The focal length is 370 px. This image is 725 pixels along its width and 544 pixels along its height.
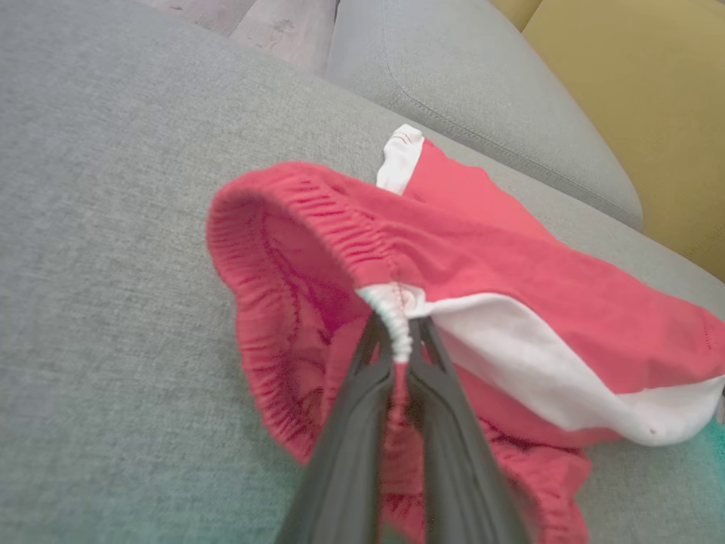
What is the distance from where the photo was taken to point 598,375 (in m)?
0.14

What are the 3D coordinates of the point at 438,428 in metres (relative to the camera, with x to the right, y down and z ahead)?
(0.014, 0.029, 0.065)

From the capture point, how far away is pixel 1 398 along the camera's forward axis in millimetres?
95

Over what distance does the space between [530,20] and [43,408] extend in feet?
5.36

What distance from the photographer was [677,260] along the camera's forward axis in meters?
0.40

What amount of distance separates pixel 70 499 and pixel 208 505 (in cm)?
3.1

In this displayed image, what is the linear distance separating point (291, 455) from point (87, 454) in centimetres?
5.1

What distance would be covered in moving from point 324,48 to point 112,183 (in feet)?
4.37

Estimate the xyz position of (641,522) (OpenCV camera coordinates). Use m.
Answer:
(0.122, 0.110, 0.142)

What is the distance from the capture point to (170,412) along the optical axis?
0.348ft

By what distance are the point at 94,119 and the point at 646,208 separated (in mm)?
834

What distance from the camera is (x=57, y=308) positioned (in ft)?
0.37

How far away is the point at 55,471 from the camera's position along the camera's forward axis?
9.0 cm

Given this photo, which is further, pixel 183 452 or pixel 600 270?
pixel 600 270

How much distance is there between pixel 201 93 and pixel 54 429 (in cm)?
17.3

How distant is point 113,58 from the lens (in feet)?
0.65

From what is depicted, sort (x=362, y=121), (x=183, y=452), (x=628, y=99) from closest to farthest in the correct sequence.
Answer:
(x=183, y=452) → (x=362, y=121) → (x=628, y=99)

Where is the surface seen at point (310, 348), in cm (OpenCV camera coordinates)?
(-1.6, 2.4, 11.5)

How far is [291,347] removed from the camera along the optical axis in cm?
11.5

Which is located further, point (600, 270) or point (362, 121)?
point (362, 121)

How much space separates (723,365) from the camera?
0.620 ft

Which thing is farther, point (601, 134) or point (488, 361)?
point (601, 134)

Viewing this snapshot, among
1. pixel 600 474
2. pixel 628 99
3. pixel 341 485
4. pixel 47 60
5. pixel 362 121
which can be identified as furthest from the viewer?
pixel 628 99
